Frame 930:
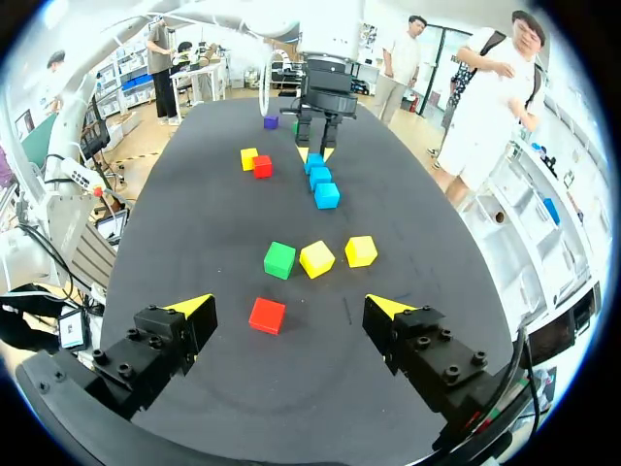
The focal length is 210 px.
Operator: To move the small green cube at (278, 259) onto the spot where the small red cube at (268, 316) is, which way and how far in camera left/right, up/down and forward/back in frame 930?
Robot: 0.3 in to the left, 2.0 in down, 1.6 in back.
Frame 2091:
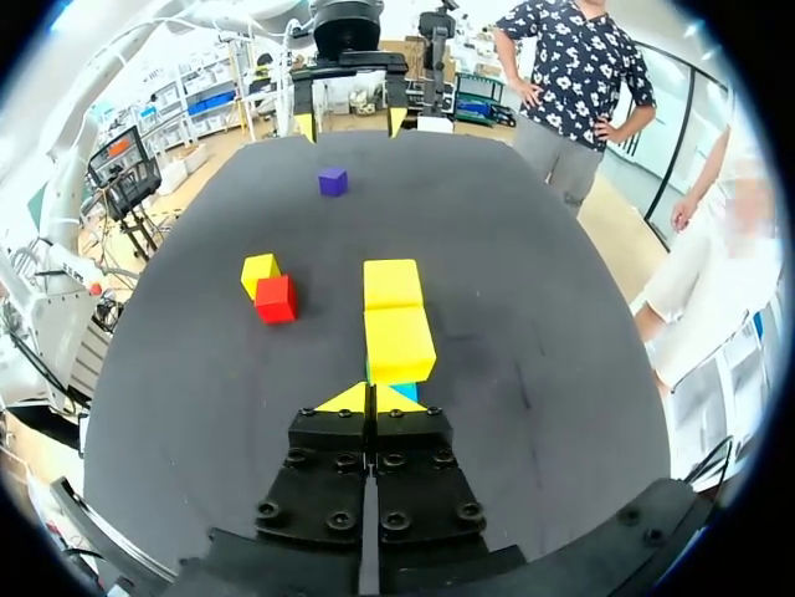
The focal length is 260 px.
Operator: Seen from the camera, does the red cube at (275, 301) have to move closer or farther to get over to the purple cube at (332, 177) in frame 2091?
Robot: Farther.
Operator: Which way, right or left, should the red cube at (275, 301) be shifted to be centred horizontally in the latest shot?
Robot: Right.
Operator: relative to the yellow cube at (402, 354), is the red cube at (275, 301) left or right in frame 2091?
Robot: Left.
